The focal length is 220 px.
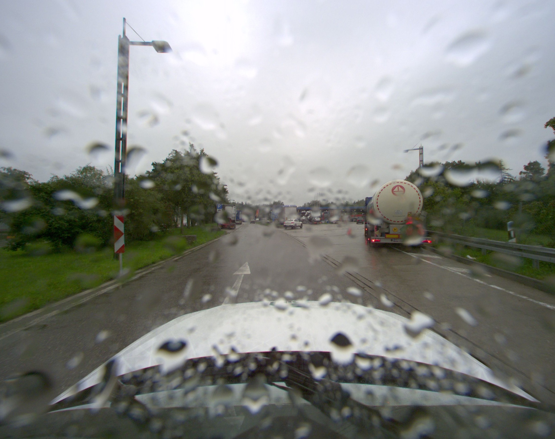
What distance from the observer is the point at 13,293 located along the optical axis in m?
4.63

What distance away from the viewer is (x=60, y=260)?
28.0 feet

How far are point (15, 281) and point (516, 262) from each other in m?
13.2

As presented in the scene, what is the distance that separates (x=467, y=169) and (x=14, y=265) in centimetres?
5603

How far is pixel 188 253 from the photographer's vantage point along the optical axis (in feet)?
37.0

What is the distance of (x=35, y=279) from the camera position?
18.9 ft

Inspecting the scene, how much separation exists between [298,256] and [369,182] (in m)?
4.87

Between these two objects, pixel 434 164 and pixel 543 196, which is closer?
pixel 543 196

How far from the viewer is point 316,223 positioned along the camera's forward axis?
57.7 metres

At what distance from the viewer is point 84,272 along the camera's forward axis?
6.45 m

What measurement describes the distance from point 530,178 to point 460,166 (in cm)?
4852

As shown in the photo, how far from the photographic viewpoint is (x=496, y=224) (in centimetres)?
580

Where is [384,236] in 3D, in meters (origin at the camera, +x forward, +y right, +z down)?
(9.62, 4.81, 0.75)

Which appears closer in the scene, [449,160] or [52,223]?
[52,223]

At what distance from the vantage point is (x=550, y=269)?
512cm

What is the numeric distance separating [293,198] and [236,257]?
3693cm

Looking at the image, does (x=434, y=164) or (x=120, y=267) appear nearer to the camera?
(x=120, y=267)

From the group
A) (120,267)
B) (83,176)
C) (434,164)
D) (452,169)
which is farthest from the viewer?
(452,169)

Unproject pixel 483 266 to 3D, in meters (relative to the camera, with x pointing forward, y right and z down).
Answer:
(6.05, 5.86, 1.33)

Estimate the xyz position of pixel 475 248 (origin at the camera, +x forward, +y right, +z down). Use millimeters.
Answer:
(8324, 7761, 1127)

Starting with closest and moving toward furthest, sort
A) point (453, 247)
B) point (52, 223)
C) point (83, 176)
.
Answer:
point (453, 247)
point (52, 223)
point (83, 176)

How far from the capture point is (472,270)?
600 centimetres

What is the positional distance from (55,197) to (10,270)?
4433mm
